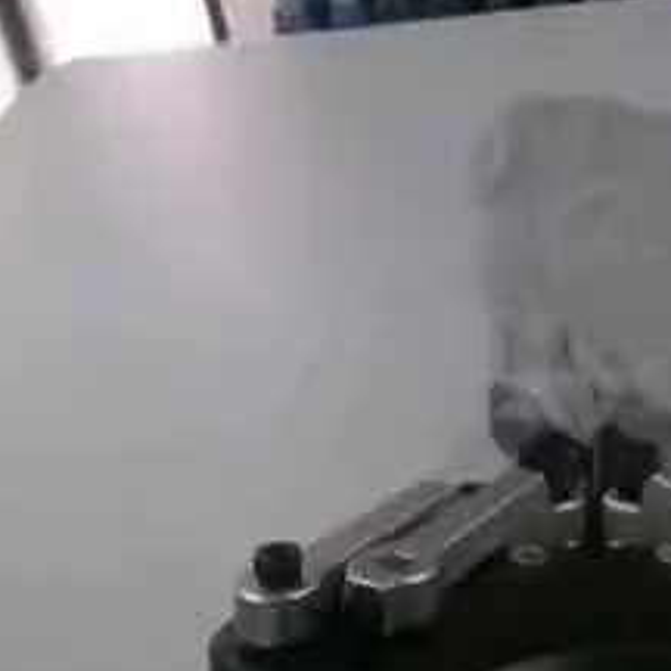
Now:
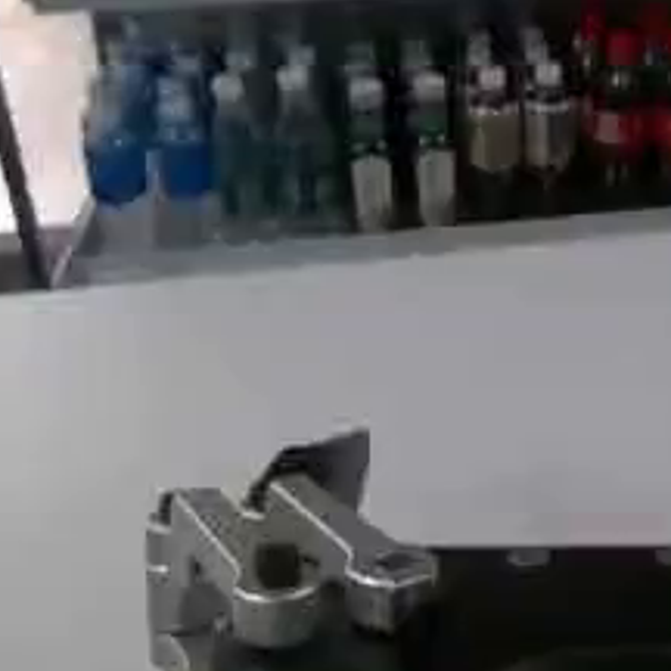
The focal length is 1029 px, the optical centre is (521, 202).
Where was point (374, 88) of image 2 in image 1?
out of view
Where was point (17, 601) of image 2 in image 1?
[258, 143]
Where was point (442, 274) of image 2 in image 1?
[499, 19]
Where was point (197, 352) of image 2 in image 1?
[349, 58]
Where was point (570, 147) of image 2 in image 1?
out of view
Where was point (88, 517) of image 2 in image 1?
[291, 117]
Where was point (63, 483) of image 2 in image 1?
[278, 107]
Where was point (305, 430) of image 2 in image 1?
[408, 84]
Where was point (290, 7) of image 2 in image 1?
out of view
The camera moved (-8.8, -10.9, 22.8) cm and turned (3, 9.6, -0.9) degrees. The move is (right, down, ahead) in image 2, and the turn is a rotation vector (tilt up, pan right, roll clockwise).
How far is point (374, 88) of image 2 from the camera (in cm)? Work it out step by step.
Same point in image 1: out of view, so can't triangulate
Depth by eye ≈ 117.3 cm
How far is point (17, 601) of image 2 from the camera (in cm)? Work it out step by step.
Same point in image 1: (258, 143)
Lens distortion: small
Without the rotation = (258, 143) rotated by (-3, -9.6, 0.9) degrees = (65, 189)
Disparity in y = 189 - 601 = -412 px
Pixels from centre = 189 - 202 = -13 px
Depth = (focal length * move down - pixels from centre * move ahead) / disparity = (1029 * (-10.9) - (-13) * 22.8) / (-412) = (-11216.1 - (-296.4)) / (-412) = -10919.7 / (-412) = 26.5 cm
